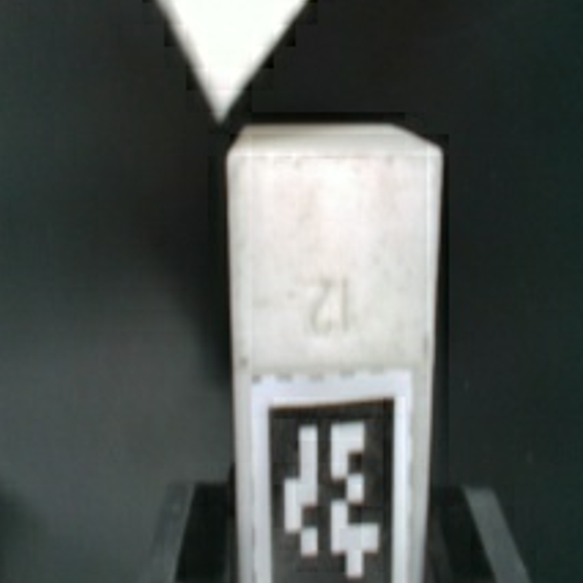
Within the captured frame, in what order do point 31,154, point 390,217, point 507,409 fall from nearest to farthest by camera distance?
point 390,217 < point 31,154 < point 507,409

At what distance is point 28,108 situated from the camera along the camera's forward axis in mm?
85

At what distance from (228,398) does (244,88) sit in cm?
4.0

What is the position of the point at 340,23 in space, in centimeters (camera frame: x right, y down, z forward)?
(1.0, -3.0, 8.7)

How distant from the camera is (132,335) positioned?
0.096 meters

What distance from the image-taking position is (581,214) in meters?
0.100

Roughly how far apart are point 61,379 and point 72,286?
13 mm

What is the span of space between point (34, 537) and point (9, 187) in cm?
4.8

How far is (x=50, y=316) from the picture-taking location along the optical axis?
0.094m

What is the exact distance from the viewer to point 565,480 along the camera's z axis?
0.116 m

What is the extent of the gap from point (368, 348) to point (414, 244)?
0.011 m

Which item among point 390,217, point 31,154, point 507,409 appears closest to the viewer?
point 390,217

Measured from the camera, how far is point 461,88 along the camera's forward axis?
0.300 ft

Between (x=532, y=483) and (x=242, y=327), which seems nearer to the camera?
(x=242, y=327)

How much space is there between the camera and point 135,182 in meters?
0.089

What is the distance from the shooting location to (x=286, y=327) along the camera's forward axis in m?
0.061

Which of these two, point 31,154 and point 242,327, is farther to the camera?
point 31,154

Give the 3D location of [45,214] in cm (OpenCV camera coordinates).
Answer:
(-5.0, -0.9, 8.9)

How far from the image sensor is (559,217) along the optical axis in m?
0.100

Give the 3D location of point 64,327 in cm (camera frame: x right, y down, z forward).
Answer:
(-4.9, 0.4, 9.4)

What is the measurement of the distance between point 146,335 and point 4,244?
3.0 cm

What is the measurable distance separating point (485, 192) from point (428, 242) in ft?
0.147
